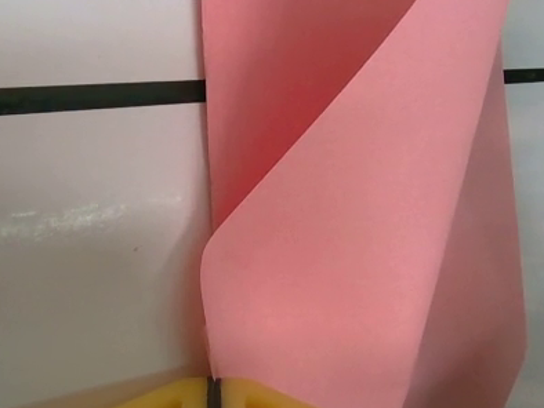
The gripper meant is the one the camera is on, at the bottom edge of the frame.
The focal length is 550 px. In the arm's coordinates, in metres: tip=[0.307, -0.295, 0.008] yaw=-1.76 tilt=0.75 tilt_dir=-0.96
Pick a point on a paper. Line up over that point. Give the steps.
Paper: pixel (361, 258)
Going straight down, the gripper lands at: (206, 400)
Error right in the picture ≈ 0.030 m
Error up in the picture ≈ 0.024 m
Picture right, in the arm's axes = (cos(yaw), sin(yaw)) = (cos(-1.76), sin(-1.76)) = (-0.188, -0.982)
Picture up, in the arm's axes = (-sin(yaw), cos(yaw)) = (0.982, -0.188)
Move = error right × picture right + error up × picture up = 0.030 × (-0.188, -0.982) + 0.024 × (0.982, -0.188) = (0.018, -0.034) m
Goal = tip + move = (0.307, -0.295) + (0.018, -0.034) = (0.325, -0.329) m
Length of the move = √(0.018² + (-0.034)²) = 0.038 m
Lined up before moving (within 0.02 m)? 0.038 ≥ 0.02, so no
